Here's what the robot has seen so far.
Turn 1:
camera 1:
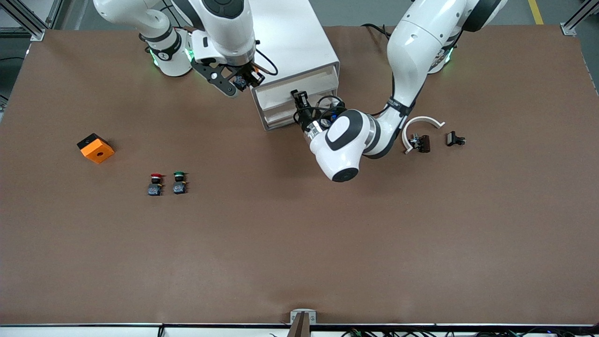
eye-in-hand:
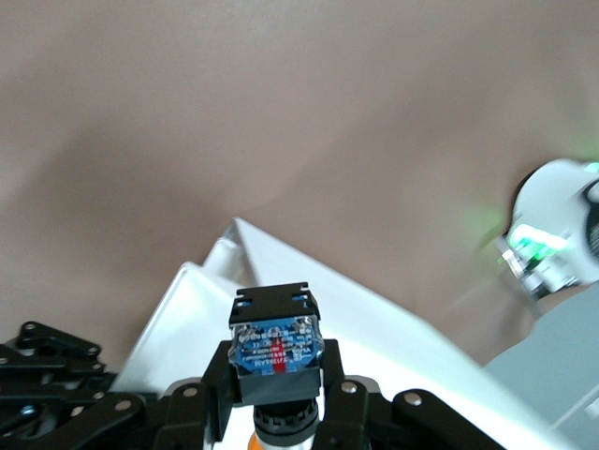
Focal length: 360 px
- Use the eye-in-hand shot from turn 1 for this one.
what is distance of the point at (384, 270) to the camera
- 564 mm
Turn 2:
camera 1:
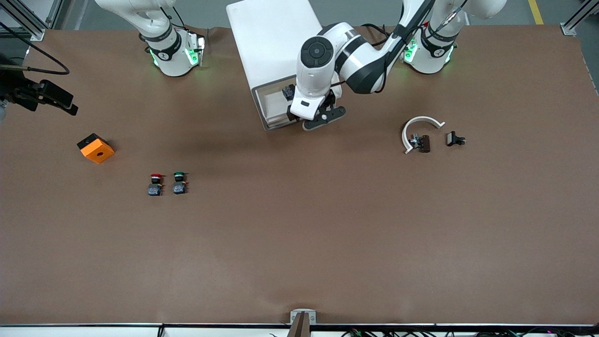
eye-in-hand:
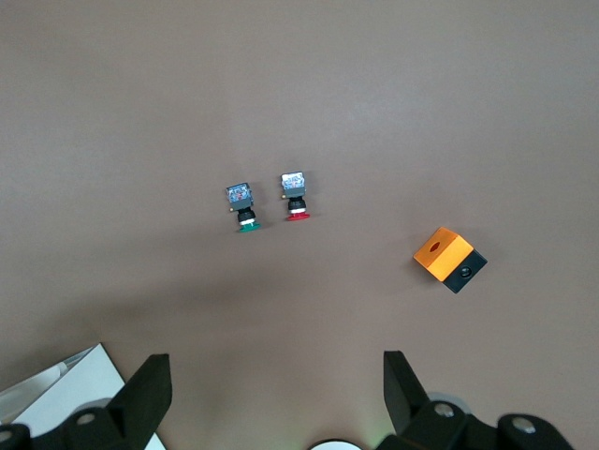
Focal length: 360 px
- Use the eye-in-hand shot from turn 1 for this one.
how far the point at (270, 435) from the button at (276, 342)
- 41 mm
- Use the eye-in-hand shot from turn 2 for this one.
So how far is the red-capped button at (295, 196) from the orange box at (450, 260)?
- 261 mm
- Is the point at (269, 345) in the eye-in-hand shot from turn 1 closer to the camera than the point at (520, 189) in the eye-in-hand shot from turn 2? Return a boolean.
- true
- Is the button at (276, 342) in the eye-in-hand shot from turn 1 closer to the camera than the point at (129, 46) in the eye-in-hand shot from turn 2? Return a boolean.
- true
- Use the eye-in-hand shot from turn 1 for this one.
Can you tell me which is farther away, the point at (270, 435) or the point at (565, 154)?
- the point at (565, 154)
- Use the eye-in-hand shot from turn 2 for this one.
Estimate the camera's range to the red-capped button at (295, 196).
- 591 mm
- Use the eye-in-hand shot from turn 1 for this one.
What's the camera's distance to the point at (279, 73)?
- 447 mm
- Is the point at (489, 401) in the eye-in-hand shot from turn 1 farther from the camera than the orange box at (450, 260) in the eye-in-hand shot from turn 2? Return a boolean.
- false
